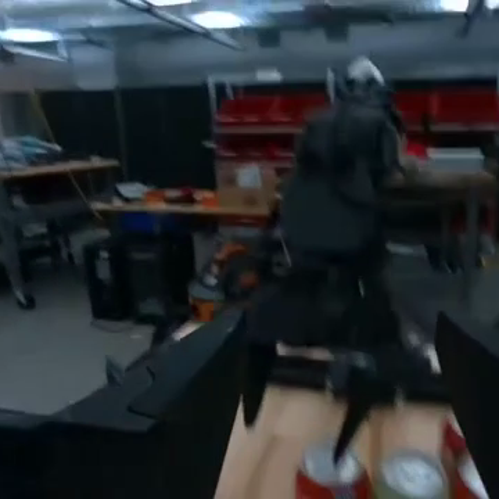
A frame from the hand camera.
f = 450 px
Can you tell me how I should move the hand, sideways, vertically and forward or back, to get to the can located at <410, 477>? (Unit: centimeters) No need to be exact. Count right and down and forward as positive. (8, 24, 19)
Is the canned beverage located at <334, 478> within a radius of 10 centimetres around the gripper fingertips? no
